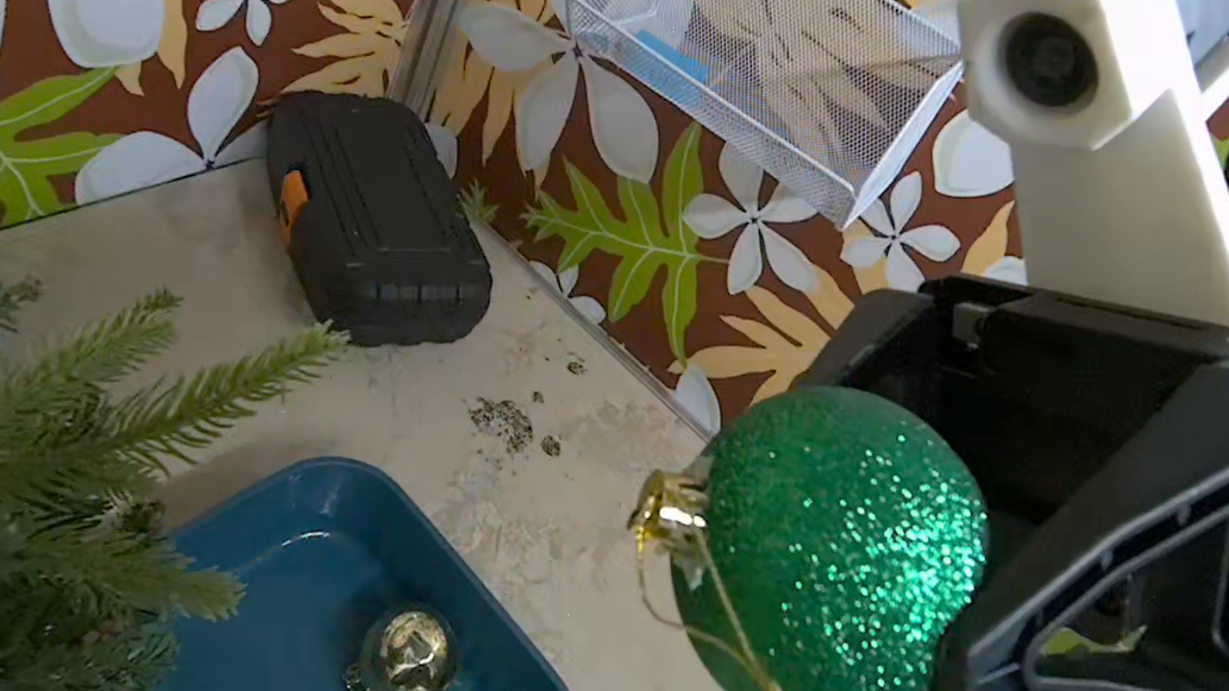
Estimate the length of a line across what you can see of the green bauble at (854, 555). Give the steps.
Real size ≈ 4.4 cm
Opposite edges: (736, 609), (981, 498)
Size in the image = √((981 − 736)² + (609 − 498)²) = 269 px
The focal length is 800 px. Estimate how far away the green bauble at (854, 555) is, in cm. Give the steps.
Distance = focal length × real size ÷ size in the image = 800 × 4.4 ÷ 269 = 13.1 cm
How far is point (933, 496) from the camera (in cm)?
12.9
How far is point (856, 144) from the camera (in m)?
0.668
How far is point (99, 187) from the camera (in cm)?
63.6
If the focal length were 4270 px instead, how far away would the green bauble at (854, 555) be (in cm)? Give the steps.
Distance = focal length × real size ÷ size in the image = 4270 × 4.4 ÷ 269 = 69.8 cm
